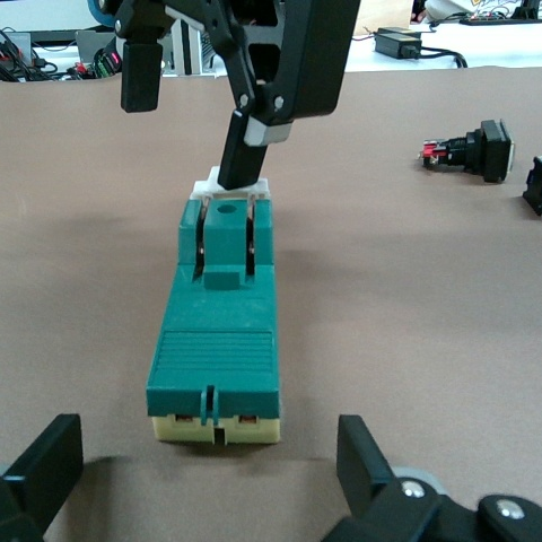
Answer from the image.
1. Test item: indicate whether the white lever at (260,190) is located left or right of the gripper.
Right.
2. distance gripper fingertips→the load switch at (216,329), in cm?
4 cm.
3. From the camera, how far is the white lever at (260,190), in cm?
22 cm.
